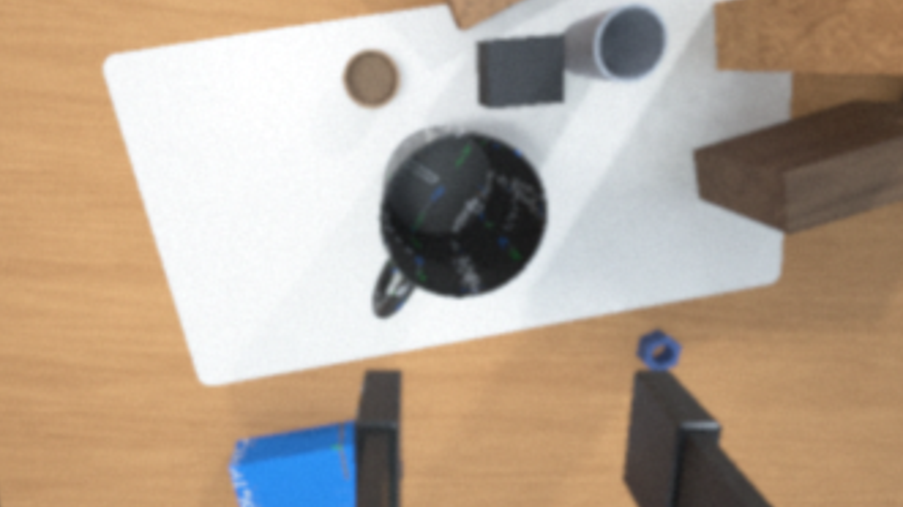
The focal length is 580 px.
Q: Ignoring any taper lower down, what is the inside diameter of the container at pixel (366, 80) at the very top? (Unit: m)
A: 0.029 meters.
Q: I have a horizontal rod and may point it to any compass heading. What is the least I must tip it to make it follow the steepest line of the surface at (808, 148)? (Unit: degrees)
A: 89°.
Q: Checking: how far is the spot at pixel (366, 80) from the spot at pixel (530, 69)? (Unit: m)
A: 0.096 meters.
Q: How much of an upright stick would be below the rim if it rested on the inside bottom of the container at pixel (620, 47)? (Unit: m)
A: 0.060 meters.
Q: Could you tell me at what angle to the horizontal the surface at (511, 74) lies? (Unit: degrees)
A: 0°.
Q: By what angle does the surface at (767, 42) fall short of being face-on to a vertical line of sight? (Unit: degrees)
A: 90°.
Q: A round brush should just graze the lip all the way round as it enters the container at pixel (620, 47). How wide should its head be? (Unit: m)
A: 0.035 meters.
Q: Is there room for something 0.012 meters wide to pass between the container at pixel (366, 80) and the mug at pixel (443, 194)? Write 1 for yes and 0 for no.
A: 1
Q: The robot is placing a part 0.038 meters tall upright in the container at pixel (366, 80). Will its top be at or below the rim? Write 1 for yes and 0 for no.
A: 0
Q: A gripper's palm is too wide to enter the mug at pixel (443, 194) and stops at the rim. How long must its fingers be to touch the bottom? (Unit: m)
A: 0.094 meters.
